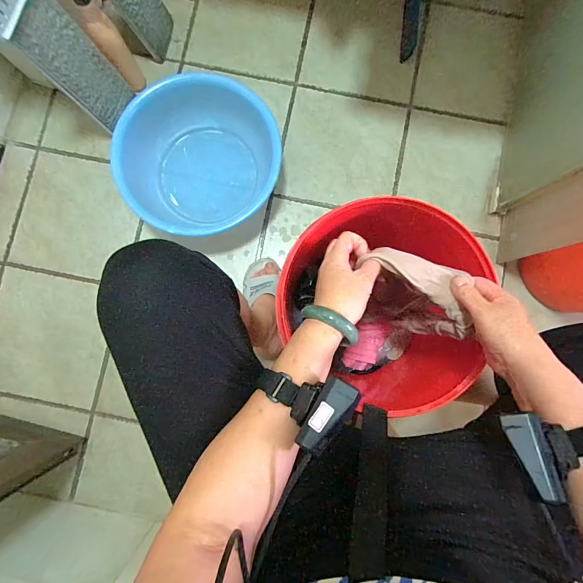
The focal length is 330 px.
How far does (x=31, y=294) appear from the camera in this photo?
2.586ft

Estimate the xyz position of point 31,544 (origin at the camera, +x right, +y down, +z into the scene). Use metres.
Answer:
(-0.496, 0.483, 0.632)

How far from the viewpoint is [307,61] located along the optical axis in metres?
0.865

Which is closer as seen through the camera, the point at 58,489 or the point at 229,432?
the point at 229,432

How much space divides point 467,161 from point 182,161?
2.396 feet

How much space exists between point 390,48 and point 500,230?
552mm

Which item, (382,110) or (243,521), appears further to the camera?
(382,110)

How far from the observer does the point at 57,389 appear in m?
0.743

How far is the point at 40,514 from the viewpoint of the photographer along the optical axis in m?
0.681

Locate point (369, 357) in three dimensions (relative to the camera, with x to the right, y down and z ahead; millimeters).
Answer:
(158, 134, 667)

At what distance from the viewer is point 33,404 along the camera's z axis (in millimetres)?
750

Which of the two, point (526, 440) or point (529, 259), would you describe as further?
point (529, 259)

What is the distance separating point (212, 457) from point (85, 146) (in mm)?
893

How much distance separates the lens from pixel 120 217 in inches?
32.31

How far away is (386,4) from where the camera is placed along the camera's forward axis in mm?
860

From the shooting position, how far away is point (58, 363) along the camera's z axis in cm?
75.6

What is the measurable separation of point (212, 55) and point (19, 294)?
2.551ft

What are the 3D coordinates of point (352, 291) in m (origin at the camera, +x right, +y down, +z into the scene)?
(0.066, 0.000, 0.359)

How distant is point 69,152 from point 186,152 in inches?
11.52

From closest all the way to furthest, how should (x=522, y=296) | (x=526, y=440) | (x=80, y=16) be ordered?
(x=526, y=440) → (x=80, y=16) → (x=522, y=296)

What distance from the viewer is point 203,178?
2.767 feet

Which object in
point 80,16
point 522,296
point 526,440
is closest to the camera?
point 526,440

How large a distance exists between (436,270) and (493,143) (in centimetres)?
67.5
